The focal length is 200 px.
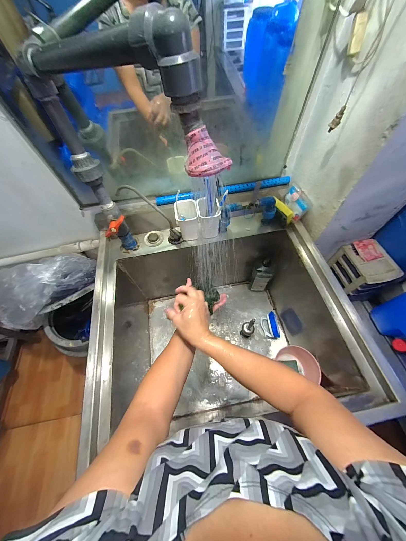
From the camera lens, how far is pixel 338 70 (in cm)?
47.2

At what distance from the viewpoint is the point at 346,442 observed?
0.234 m

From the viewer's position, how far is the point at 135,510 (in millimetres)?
175

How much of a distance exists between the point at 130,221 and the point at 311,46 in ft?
2.370

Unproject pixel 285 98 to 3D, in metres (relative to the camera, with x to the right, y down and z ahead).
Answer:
(0.294, -0.608, 0.702)

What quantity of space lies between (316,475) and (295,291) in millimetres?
868

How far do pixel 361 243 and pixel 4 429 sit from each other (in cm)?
221.3

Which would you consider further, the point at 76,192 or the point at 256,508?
the point at 76,192

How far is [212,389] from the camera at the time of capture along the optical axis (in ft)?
2.720

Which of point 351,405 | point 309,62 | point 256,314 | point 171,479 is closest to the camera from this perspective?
point 171,479

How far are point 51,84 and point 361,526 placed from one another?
74.8cm

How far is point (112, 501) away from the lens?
0.191 meters

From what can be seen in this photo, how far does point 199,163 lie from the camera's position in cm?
27.4

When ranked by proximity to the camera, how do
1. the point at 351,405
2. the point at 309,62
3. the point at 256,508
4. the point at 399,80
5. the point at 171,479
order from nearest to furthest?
the point at 256,508, the point at 171,479, the point at 399,80, the point at 351,405, the point at 309,62

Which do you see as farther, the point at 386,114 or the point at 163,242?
the point at 163,242

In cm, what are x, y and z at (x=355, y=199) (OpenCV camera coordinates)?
(41.6, -19.4, 54.0)

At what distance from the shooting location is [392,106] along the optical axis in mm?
374

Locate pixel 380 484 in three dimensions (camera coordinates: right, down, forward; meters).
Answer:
(0.161, 0.195, 0.180)

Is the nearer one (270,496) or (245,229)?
(270,496)

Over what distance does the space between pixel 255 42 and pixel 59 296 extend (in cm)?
188.6

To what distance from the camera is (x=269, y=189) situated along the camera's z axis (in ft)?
2.446

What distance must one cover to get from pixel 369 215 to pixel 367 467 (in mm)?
664

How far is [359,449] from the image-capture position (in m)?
0.219
